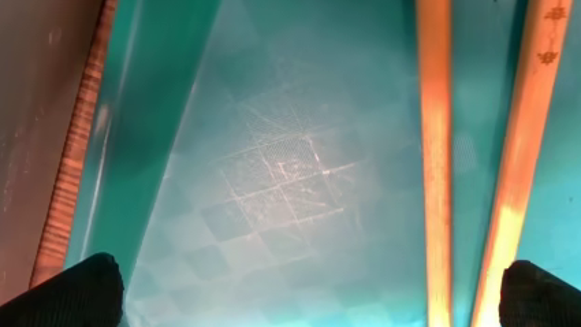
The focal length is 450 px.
Query: What's the straight-line gap from fingertip to the chopsticks at pixel (x=434, y=121)?
Result: 4.6 cm
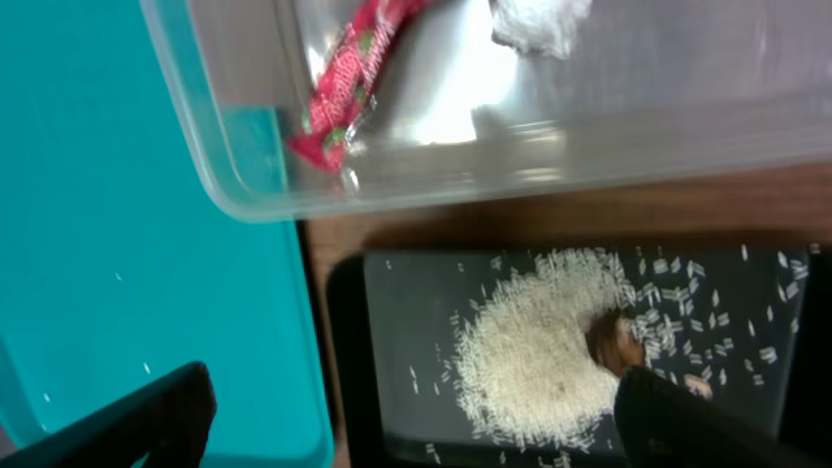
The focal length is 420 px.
Query: What's the straight-line gap from fingertip to the tissue?
Result: 16.4 cm
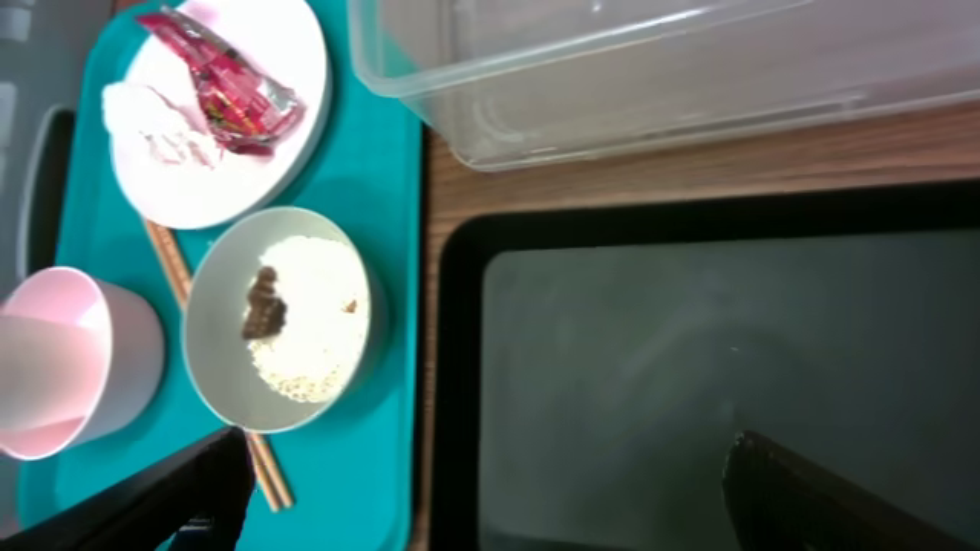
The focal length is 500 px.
Query: What's the straight-line gap from fingertip to the white paper wad at pixel (x=146, y=114)?
Result: 36.0 cm
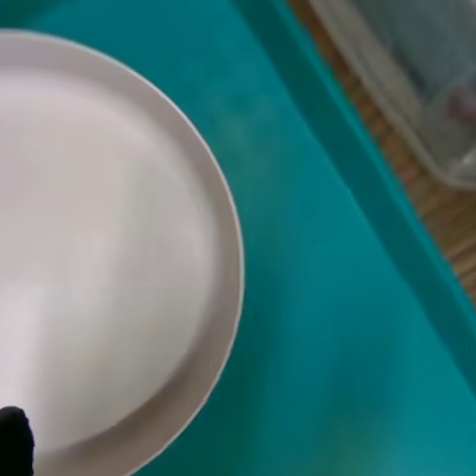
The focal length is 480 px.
Query: What's the straight-line gap from fingertip to the white plate at pixel (x=8, y=250)?
Result: 15.1 cm
